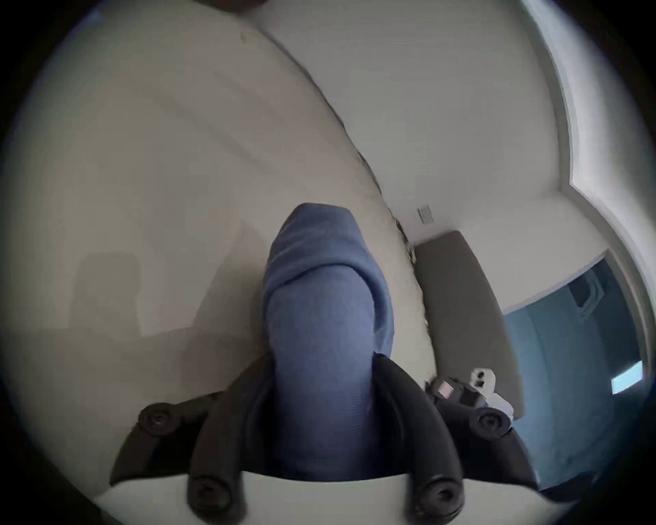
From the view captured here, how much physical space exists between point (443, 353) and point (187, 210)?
1261 millimetres

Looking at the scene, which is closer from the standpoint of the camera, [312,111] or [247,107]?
[247,107]

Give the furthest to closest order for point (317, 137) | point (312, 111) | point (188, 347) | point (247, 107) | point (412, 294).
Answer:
point (412, 294) → point (312, 111) → point (317, 137) → point (247, 107) → point (188, 347)

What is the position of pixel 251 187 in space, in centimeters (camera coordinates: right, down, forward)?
(-7.8, -7.7, 17.8)

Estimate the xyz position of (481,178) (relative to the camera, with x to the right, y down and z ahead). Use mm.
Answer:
(1187, -661, 1106)

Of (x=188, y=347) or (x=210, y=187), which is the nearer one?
(x=188, y=347)

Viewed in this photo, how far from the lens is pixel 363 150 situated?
1.160 meters

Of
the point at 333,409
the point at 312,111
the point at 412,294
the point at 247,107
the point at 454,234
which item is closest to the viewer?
the point at 333,409

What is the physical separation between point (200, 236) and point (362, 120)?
4.282 ft

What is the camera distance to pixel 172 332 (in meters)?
0.082

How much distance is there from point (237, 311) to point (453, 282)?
4.659 ft

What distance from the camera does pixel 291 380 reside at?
0.231 feet

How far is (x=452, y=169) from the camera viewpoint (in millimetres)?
1128

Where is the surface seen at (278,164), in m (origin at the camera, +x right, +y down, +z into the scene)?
(-0.068, -0.134, 0.235)

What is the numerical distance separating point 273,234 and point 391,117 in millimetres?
1277

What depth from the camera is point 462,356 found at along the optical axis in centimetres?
84.8

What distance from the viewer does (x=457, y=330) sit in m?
0.964

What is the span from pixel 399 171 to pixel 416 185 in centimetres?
17.3

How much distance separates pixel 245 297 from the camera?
0.445ft

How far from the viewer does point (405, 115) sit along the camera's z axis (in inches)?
36.95

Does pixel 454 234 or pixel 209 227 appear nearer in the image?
pixel 209 227

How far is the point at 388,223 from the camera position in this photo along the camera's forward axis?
1.007 metres

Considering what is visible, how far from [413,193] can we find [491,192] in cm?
71.1
